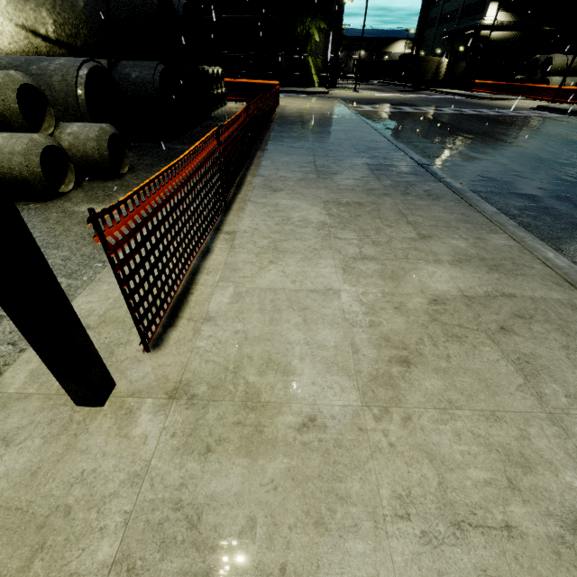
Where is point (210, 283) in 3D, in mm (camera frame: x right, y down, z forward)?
(-796, -51, 2943)

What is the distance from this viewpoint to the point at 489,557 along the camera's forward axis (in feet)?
4.36

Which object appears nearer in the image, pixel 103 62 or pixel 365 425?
pixel 365 425

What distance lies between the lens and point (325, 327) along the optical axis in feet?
8.15

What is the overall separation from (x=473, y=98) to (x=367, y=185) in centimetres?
3468

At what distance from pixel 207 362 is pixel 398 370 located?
1.42 metres

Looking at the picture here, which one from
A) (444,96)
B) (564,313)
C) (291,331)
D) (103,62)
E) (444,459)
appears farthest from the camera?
(444,96)

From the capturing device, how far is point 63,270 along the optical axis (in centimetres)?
332

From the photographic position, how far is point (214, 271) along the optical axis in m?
3.11

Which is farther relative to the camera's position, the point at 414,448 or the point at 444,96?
the point at 444,96

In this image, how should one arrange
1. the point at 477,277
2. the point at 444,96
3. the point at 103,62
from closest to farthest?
the point at 477,277 < the point at 103,62 < the point at 444,96

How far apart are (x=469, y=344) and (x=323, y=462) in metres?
1.58

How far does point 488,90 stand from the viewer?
117 ft

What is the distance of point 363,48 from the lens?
73.8 m

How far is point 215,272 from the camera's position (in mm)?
3100

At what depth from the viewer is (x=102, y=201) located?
4977 millimetres

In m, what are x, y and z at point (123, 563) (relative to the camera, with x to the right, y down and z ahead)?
(-0.73, 1.22, 1.28)

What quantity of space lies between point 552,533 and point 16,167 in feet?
22.9

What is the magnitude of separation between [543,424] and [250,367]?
1956mm

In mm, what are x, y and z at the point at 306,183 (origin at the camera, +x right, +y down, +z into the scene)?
(359, -2038, 5598)

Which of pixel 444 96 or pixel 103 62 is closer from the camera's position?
pixel 103 62

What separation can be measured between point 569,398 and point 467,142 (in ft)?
38.5

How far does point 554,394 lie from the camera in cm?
202
